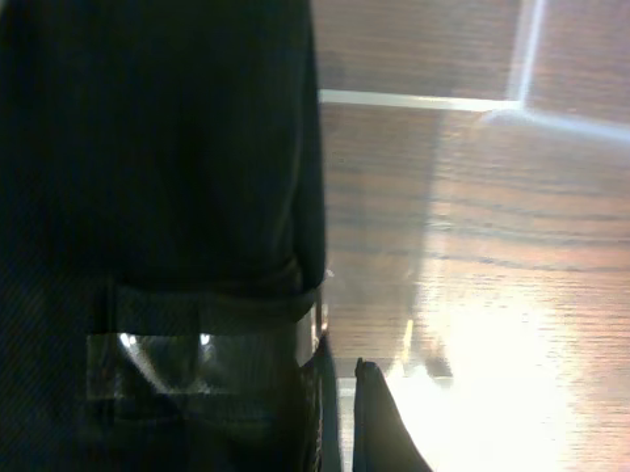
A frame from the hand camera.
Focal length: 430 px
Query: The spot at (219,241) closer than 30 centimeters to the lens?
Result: yes
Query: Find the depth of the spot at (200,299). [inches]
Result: 5.5
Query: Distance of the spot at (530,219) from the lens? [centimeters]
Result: 15.4
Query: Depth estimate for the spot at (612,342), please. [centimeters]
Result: 17.2
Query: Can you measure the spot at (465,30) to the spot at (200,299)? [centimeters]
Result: 12.0
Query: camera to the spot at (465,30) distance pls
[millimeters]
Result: 132
